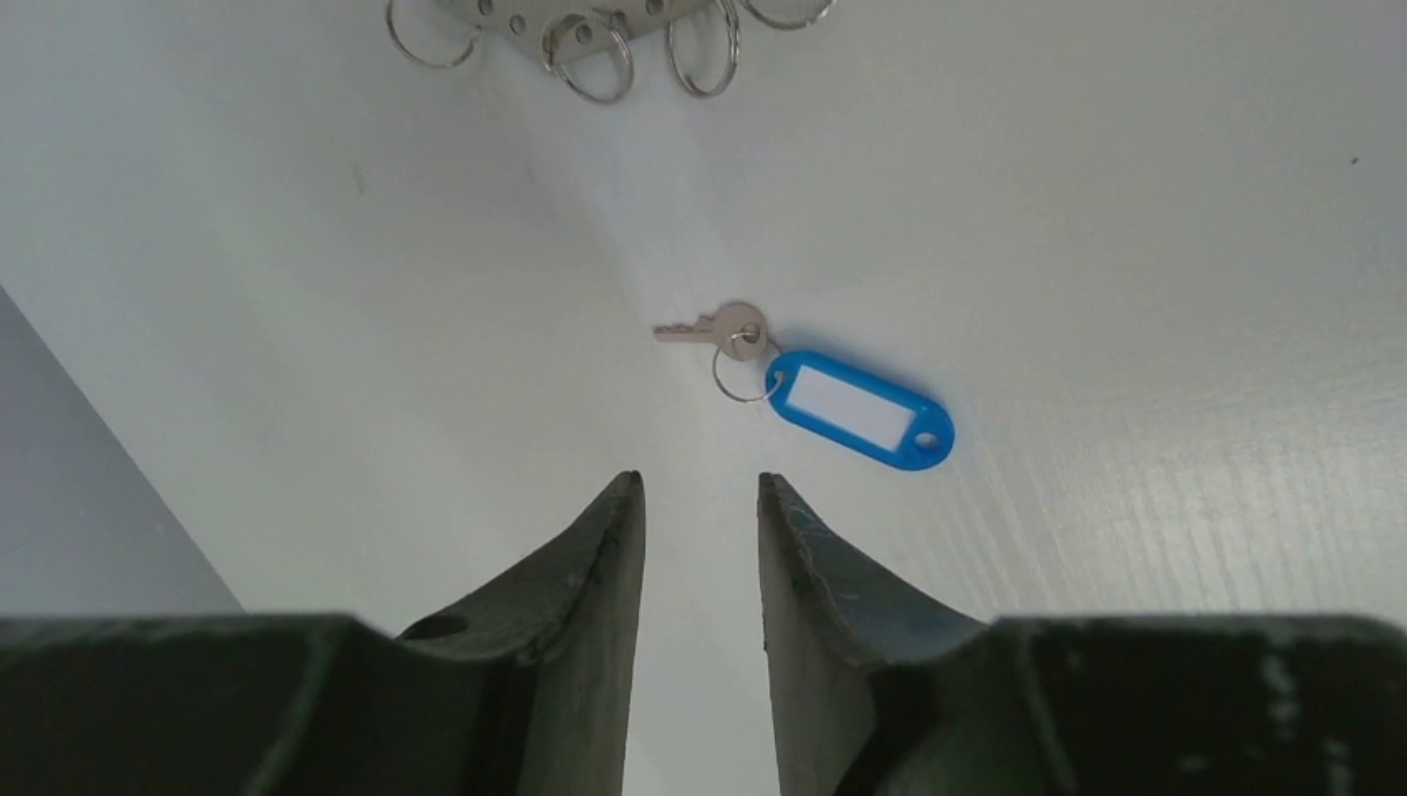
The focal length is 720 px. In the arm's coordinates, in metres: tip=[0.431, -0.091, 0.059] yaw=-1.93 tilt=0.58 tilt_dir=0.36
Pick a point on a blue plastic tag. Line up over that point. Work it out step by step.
Blue plastic tag: pixel (863, 408)
Going straight down, the gripper lands at: (767, 400)
Gap right in the image ~ 0.024 m
Gap up in the image ~ 0.001 m
Image right, in the arm's axes = (cos(yaw), sin(yaw)) = (cos(-1.93), sin(-1.93)) = (-0.352, -0.936)
Image up, in the arm's axes = (-sin(yaw), cos(yaw)) = (0.936, -0.352)
Move = gap right * image right + gap up * image up = 0.024 * (-0.352, -0.936) + 0.001 * (0.936, -0.352) = (-0.008, -0.023) m
New position = tip + move = (0.431, -0.091) + (-0.008, -0.023) = (0.423, -0.114) m
Distance to move = sqrt((-0.008)**2 + (-0.023)**2) = 0.024 m
Lined up before moving (within 0.02 m)? 0.024 >= 0.02, so no
